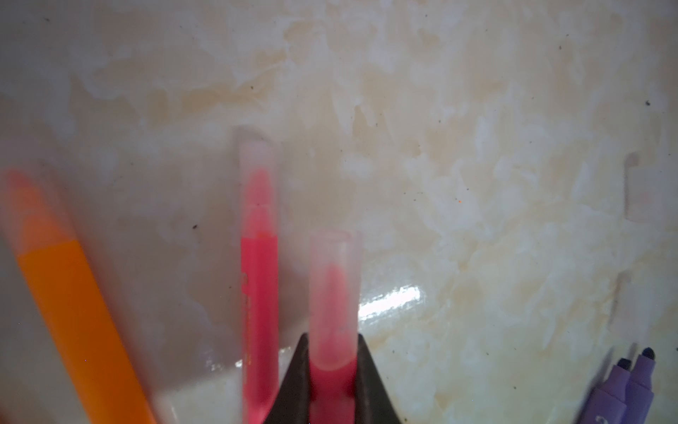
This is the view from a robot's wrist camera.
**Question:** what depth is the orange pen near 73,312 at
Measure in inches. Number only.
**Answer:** 3.3

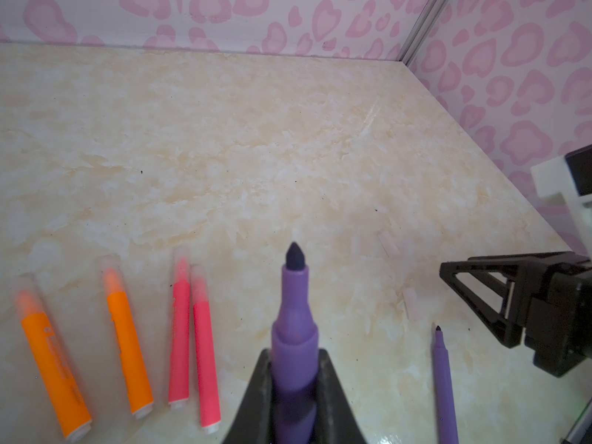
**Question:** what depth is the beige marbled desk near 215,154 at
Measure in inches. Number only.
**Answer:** 13.8

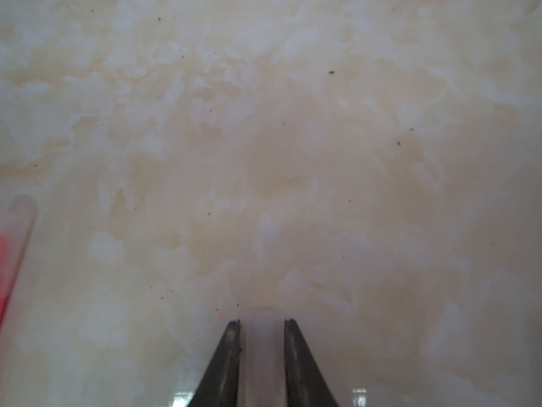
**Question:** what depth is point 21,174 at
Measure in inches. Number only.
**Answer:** 4.4

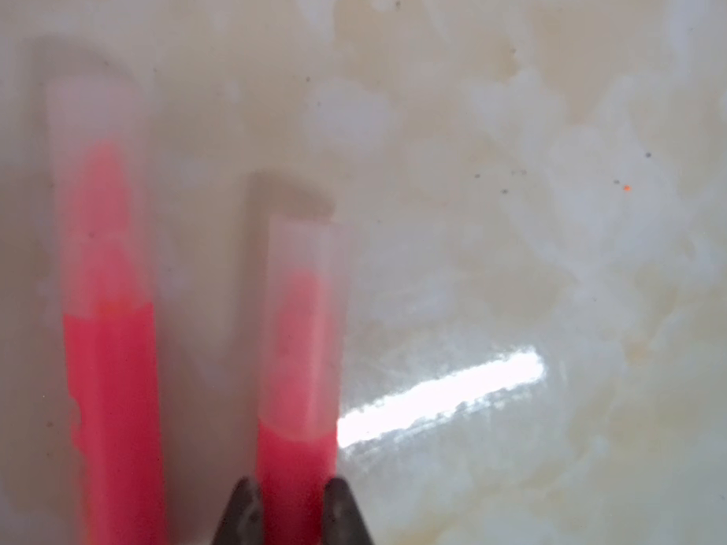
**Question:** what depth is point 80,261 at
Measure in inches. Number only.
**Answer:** 3.5

